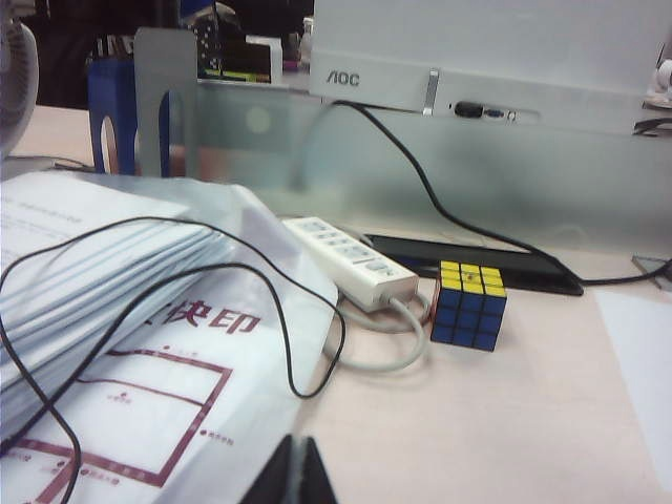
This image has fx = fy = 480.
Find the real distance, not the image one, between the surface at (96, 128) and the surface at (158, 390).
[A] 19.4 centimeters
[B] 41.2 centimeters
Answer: B
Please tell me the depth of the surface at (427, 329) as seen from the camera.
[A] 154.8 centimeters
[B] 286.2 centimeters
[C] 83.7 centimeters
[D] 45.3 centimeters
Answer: D
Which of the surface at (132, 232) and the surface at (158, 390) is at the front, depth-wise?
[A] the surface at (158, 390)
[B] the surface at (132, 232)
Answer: A
